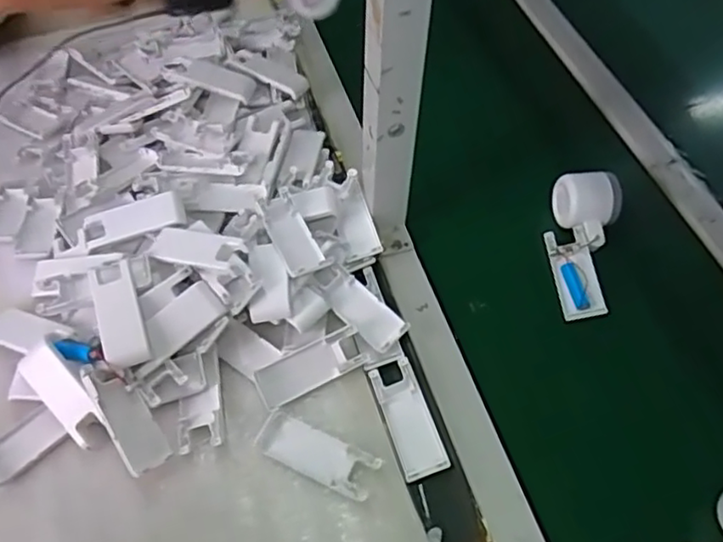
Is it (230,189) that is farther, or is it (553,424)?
(553,424)

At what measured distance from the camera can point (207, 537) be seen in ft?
1.614

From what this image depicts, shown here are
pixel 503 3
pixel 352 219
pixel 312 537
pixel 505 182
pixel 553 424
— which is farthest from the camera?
pixel 553 424

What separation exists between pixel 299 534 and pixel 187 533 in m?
0.090

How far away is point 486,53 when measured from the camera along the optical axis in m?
0.596

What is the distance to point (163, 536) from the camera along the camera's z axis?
49.1cm

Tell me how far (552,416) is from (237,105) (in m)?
0.550

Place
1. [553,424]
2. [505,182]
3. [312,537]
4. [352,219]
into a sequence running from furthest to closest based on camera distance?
[553,424]
[505,182]
[352,219]
[312,537]

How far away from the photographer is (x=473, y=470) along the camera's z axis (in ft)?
1.828

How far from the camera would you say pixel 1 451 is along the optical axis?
51.5cm

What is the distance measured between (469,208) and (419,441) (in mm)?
302

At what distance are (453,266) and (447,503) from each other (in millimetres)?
319

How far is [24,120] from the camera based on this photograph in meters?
0.754

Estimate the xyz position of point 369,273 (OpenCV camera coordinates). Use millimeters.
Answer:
(7, 2, 633)

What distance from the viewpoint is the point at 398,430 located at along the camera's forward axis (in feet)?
1.810

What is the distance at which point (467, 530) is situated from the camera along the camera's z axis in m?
0.503

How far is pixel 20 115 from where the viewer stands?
2.490 ft

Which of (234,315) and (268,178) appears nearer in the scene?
(234,315)

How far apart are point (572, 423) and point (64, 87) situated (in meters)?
0.768

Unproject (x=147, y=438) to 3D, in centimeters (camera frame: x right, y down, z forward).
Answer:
(-18.3, 14.3, 52.4)

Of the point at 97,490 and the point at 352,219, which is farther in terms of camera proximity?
the point at 352,219

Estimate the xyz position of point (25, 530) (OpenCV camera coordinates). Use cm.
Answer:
(-27.2, 20.9, 49.1)

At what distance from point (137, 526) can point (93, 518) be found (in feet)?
0.122
